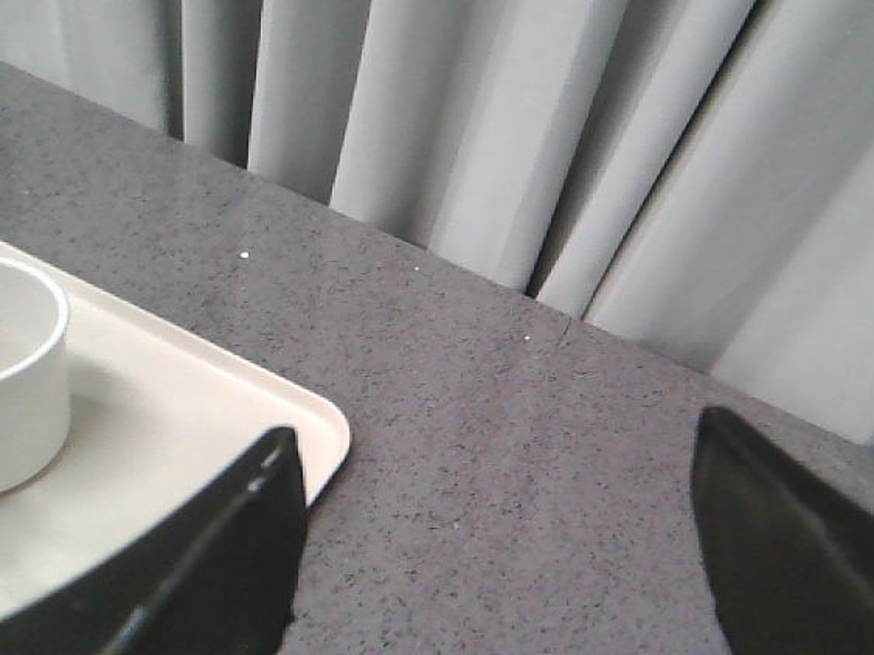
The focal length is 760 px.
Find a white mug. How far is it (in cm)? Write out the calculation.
Location: (33, 298)
Opposite edges: (34, 269), (34, 474)
Apparent span = 474 − 269 = 205 px
Real span ≈ 10.1 cm
Distance from the camera = focal length × real span / apparent span = 760 × 10.1 / 205 = 37.4 cm
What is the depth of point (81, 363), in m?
0.454
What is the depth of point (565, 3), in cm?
50.6
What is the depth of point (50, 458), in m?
0.389
